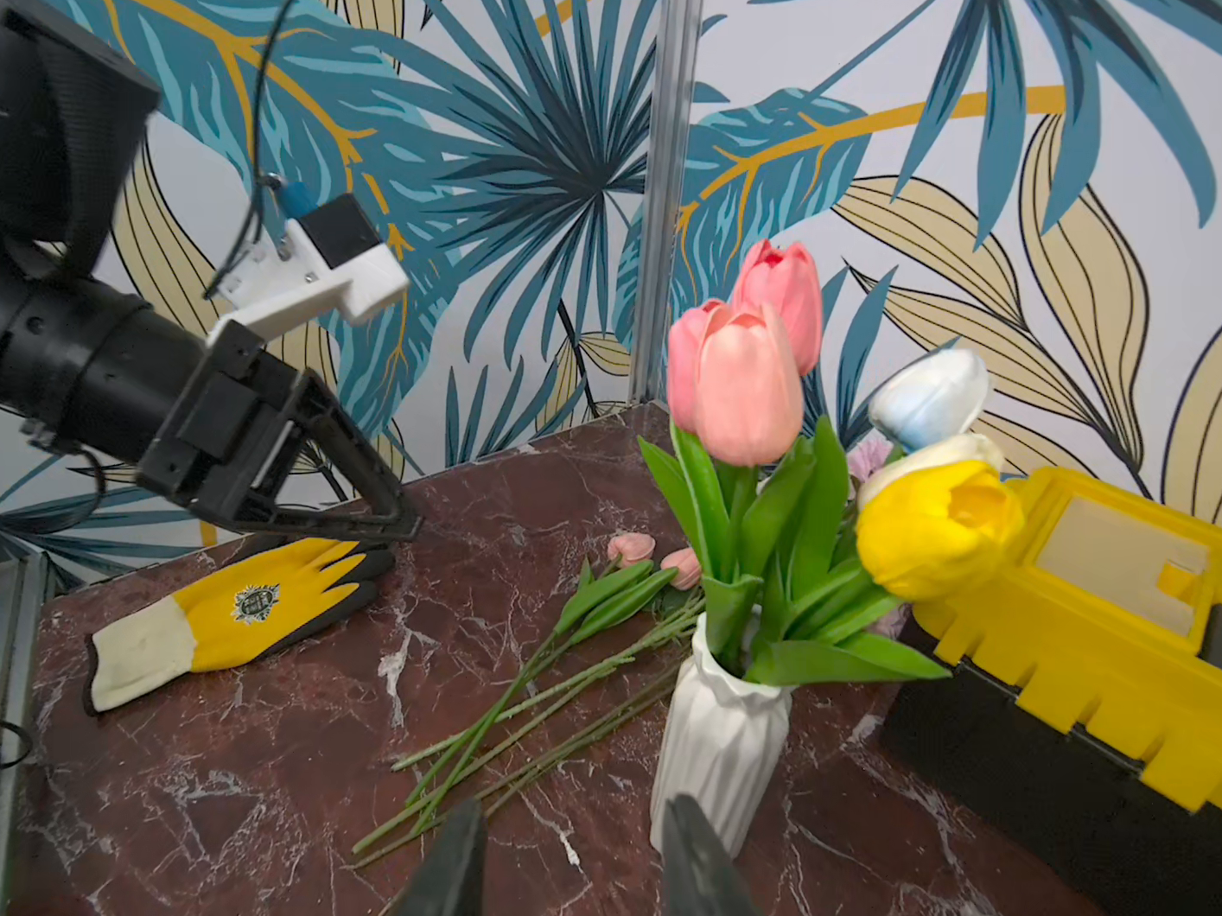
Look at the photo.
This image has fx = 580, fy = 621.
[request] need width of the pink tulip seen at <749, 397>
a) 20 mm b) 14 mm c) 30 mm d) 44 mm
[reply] c
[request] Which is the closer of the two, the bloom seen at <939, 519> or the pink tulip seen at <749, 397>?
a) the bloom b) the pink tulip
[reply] a
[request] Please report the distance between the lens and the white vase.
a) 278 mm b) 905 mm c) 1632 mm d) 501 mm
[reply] a
